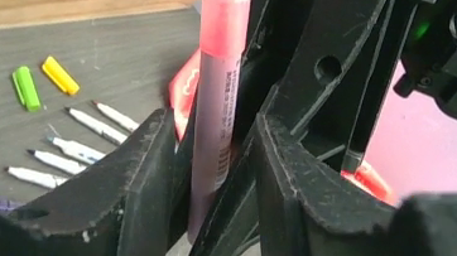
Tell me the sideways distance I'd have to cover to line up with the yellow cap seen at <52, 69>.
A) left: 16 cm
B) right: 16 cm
A
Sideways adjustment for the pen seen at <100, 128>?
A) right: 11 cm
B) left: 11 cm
B
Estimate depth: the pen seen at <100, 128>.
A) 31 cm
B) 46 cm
B
